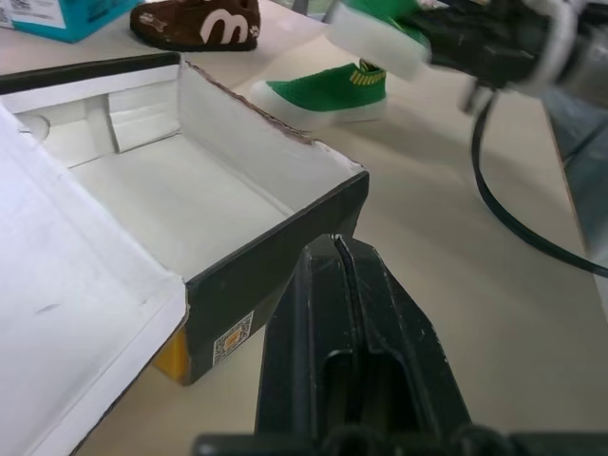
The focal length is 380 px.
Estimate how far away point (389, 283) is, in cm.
7.1
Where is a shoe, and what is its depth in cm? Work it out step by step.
Position in the image: (182, 26)
Edges: (130, 25), (259, 25)
Size in the image = 259 − 130 = 129 px
Actual size ≈ 14.4 cm
Depth = focal length × actual size / size in the image = 380 × 14.4 / 129 = 42.4 cm
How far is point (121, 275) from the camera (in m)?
0.128
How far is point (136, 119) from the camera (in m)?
0.263
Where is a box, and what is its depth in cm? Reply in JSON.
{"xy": [68, 21], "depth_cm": 35.8}
